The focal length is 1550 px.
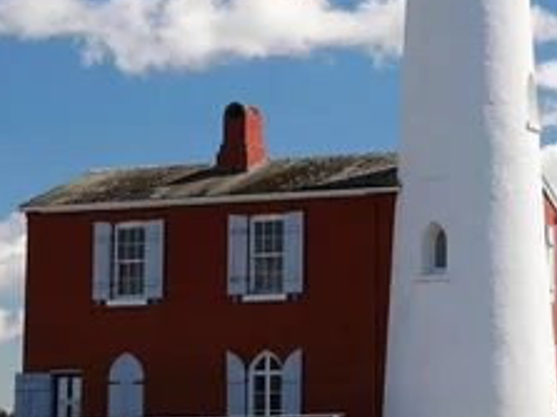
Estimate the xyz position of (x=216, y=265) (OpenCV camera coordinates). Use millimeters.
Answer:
(-1207, 1116, 30668)

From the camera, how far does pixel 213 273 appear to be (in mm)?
30665

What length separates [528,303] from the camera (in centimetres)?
2798

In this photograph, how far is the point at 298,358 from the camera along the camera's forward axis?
97.6 ft

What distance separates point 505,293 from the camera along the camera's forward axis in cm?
2780

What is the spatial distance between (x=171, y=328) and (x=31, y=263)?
3.54 metres

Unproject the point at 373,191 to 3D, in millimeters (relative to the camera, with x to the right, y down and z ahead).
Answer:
(1777, -326, 29077)

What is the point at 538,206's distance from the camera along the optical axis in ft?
93.4

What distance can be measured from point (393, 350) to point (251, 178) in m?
4.89

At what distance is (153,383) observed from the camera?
102 feet

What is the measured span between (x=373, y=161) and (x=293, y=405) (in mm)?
5015

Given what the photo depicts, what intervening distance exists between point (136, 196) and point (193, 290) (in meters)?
2.43

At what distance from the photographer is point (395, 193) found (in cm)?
2896

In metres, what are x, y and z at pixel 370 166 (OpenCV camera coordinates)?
(1.81, -0.83, 30.35)

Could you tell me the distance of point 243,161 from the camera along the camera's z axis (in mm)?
32003

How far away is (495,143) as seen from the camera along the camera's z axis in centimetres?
2803

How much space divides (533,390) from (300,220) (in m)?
5.52

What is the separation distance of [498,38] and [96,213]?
9105mm
